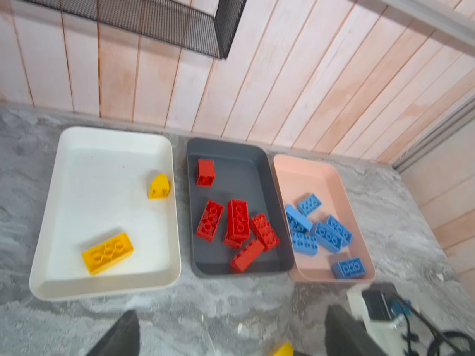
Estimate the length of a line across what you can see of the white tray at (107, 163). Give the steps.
True size: about 26.8 cm
Edges: (94, 128), (106, 294)
Size in pixels = sqrt((106 - 94)^2 + (294 - 128)^2) = 166 px
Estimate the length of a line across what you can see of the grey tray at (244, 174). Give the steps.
True size: about 18.5 cm
Edges: (190, 208), (282, 204)
Size in pixels = sqrt((282 - 190)^2 + (208 - 204)^2) = 92 px
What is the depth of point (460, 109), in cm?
72.5
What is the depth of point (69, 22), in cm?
42.6
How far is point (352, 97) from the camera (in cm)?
64.5
